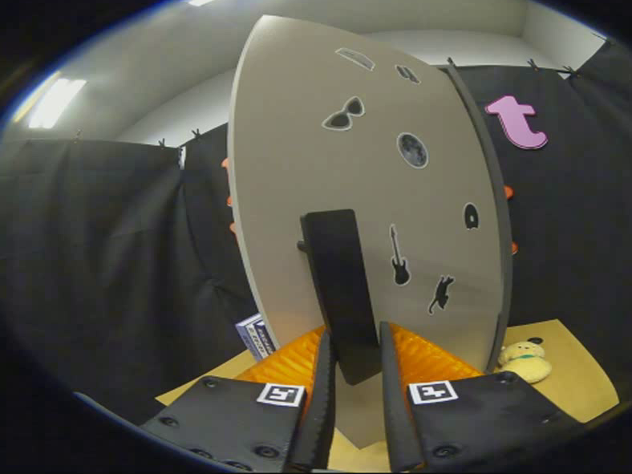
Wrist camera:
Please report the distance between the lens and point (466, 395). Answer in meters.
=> 0.057 meters.
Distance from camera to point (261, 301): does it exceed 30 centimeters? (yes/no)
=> No.
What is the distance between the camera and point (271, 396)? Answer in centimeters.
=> 6.9 centimeters.
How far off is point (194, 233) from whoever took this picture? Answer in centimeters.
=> 124.1 centimeters.
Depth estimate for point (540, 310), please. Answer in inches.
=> 26.2 inches.
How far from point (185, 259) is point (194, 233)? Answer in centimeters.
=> 15.3 centimeters.
